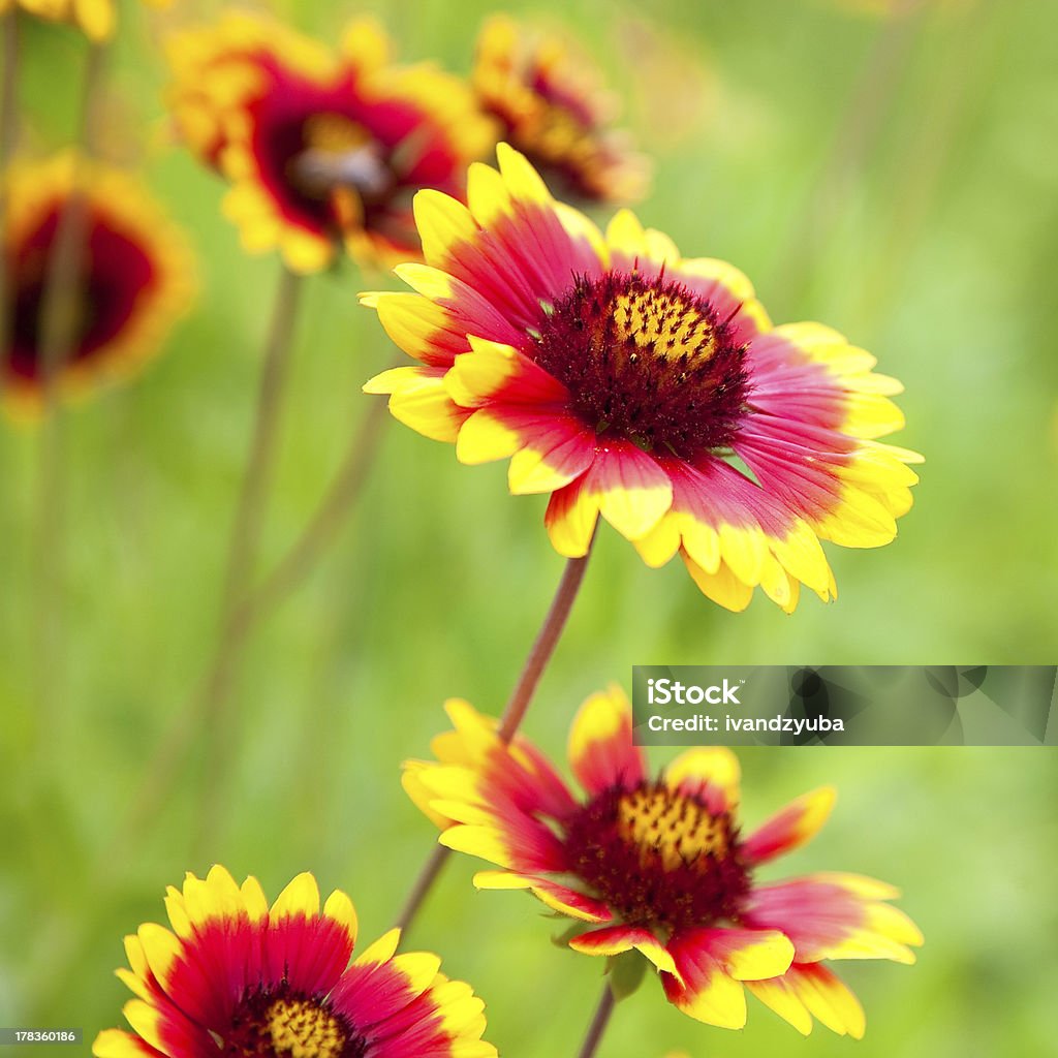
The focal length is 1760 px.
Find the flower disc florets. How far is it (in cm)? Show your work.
Position in the image: (646, 362)
Edge pixels: (548, 307), (739, 416)
Size in the image = √((739 − 548)² + (416 − 307)²) = 220 px
Physical size ≈ 2.5 cm
Distance from the camera = focal length × physical size / size in the image = 1760 × 2.5 / 220 = 20.0 cm
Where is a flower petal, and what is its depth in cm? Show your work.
Position in the image: (605, 744)
Edge pixels: (601, 693), (608, 788)
Size in the image = √((608 − 601)² + (788 − 693)²) = 95 px
Physical size ≈ 1.2 cm
Distance from the camera = focal length × physical size / size in the image = 1760 × 1.2 / 95 = 22.2 cm
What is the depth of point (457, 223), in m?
0.20
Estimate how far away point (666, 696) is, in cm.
23.1
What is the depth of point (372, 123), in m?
0.30
